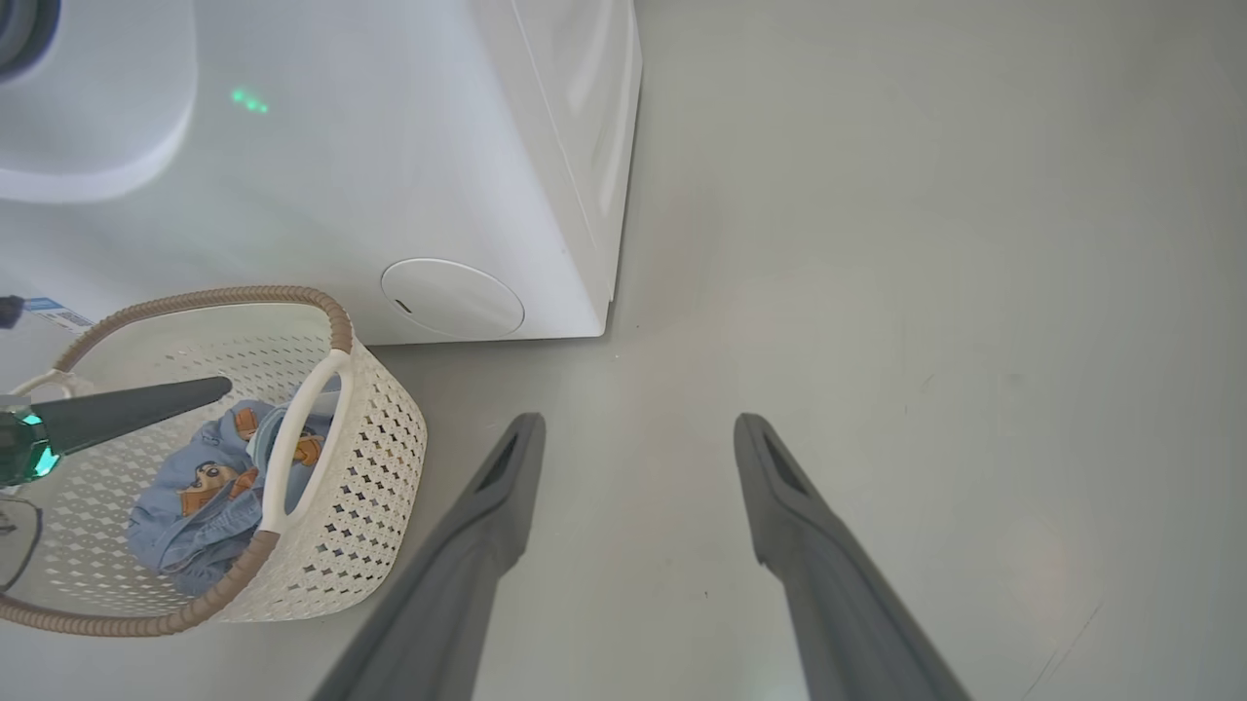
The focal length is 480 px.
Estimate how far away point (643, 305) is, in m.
0.43
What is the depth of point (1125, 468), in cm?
28.8
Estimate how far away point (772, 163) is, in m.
0.48
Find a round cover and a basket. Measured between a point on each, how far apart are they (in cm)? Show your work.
Round cover: at (451, 297), depth ≈ 36.6 cm
Basket: at (369, 428), depth ≈ 31.0 cm
Difference in the image plane ≈ 9.8 cm
Depth difference = 36.6 - 31.0 = 5.6 cm
Straight-line distance = √(difference in the image plane² + depth difference²) = √(9.8² + 5.6²) = 11.3 cm
